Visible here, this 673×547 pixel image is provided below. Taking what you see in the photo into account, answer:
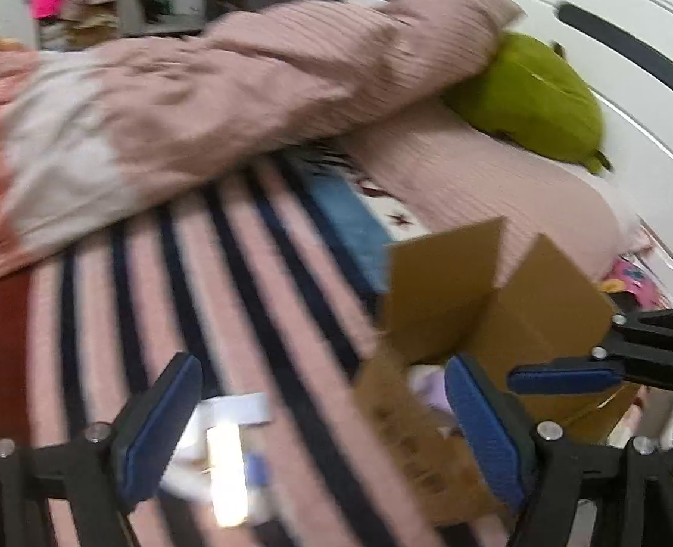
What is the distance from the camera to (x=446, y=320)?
1.015 ft

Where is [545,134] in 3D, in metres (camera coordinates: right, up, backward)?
(0.381, 0.245, -0.548)

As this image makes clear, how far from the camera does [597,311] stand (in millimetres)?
238

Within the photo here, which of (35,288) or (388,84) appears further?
(388,84)

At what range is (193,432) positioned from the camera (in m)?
0.270

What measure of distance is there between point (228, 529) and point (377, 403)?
164 millimetres

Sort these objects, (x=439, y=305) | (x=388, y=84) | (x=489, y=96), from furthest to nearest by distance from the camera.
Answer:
(x=489, y=96), (x=388, y=84), (x=439, y=305)

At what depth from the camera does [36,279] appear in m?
0.334

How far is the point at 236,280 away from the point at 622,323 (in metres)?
0.371

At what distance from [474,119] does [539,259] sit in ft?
1.503

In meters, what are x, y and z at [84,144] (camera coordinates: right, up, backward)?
(-0.311, 0.157, -0.352)

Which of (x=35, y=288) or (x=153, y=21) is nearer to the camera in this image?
(x=35, y=288)

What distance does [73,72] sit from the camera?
0.376m

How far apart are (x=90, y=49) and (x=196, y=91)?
295 millimetres

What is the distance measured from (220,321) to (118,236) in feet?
0.640

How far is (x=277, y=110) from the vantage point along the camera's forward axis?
1.428 ft

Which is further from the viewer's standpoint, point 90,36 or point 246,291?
point 90,36

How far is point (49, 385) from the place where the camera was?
0.263m

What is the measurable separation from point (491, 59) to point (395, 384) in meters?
0.614

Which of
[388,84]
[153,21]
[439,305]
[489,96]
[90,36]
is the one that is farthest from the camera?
[90,36]

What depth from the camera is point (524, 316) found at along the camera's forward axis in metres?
0.297

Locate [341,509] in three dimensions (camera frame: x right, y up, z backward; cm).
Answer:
(0.6, -19.7, -26.1)

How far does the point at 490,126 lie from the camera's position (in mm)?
613
